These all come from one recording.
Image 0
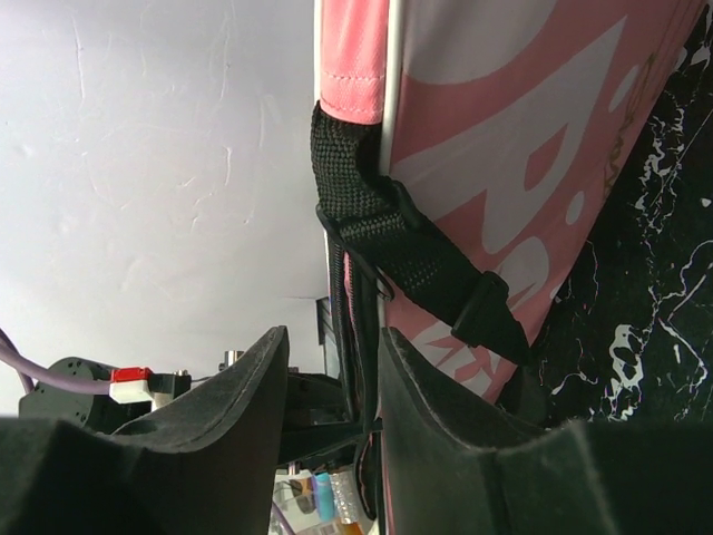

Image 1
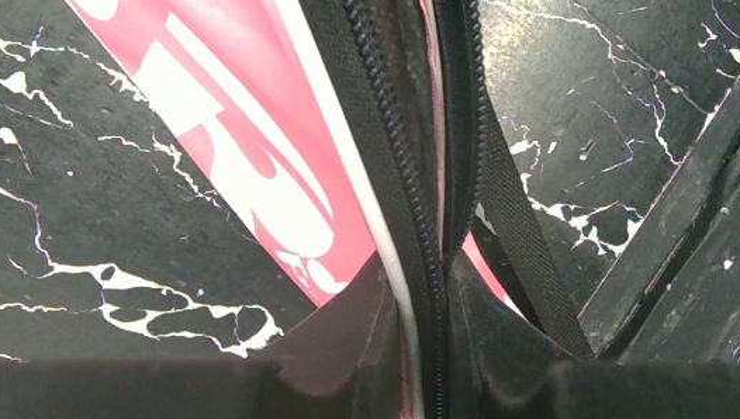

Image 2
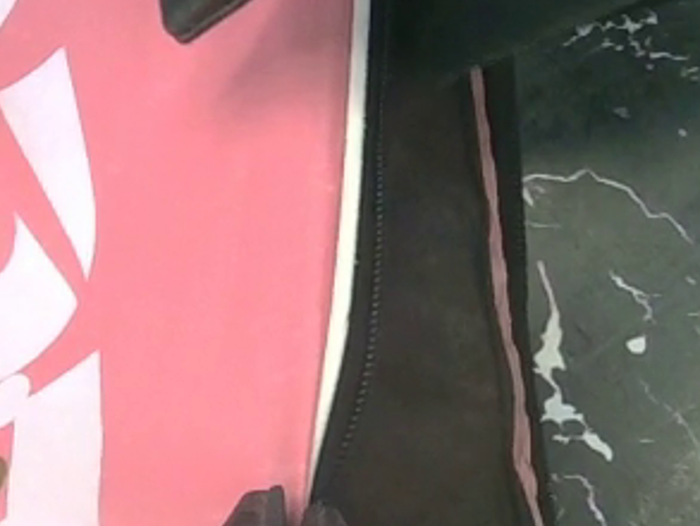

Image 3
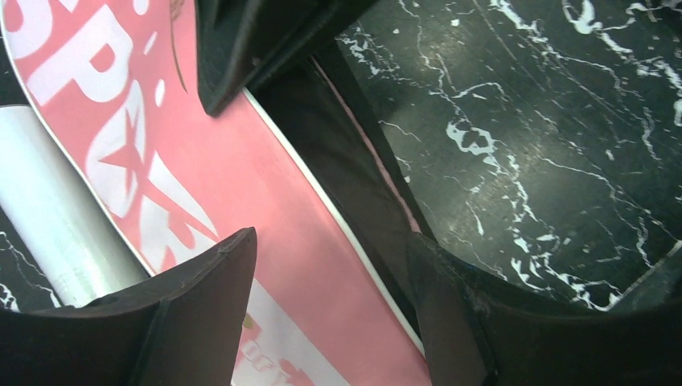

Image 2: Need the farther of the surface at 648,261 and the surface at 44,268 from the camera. surface at 648,261
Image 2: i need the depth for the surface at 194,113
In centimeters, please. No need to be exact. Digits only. 21
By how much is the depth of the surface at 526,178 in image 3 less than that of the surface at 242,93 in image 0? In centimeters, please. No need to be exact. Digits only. 43
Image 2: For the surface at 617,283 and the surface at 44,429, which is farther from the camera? surface at 617,283
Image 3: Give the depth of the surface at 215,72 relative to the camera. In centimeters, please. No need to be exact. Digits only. 14
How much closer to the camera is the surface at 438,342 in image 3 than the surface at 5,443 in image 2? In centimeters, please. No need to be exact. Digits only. 11
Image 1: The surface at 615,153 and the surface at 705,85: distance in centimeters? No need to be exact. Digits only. 6
